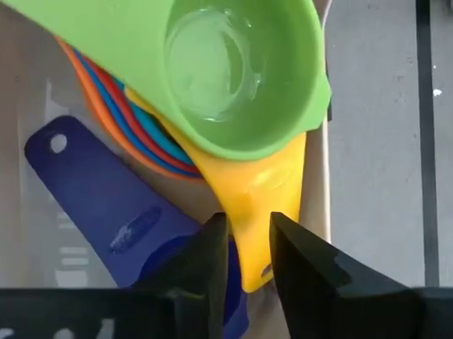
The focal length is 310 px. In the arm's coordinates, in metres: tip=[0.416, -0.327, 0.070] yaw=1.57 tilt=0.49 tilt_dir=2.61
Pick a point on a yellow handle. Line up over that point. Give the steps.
Yellow handle: pixel (259, 212)
Going straight down, the gripper lands at: (250, 222)
Gap right in the picture ≈ 0.003 m
Gap up in the picture ≈ 0.003 m
Picture right, in the arm's axes = (cos(yaw), sin(yaw)) = (cos(1.57), sin(1.57)) = (0.001, 1.000)
Picture up, in the arm's axes = (-sin(yaw), cos(yaw)) = (-1.000, 0.001)
Move = gap right * picture right + gap up * picture up = 0.003 * (0.001, 1.000) + 0.003 * (-1.000, 0.001) = (-0.003, 0.003) m
New position = tip + move = (0.416, -0.327) + (-0.003, 0.003) = (0.413, -0.324) m
Length of the move = sqrt((-0.003)^2 + 0.003^2) = 0.004 m
Lined up already (within 0.02 m)? 0.004 < 0.02, so yes
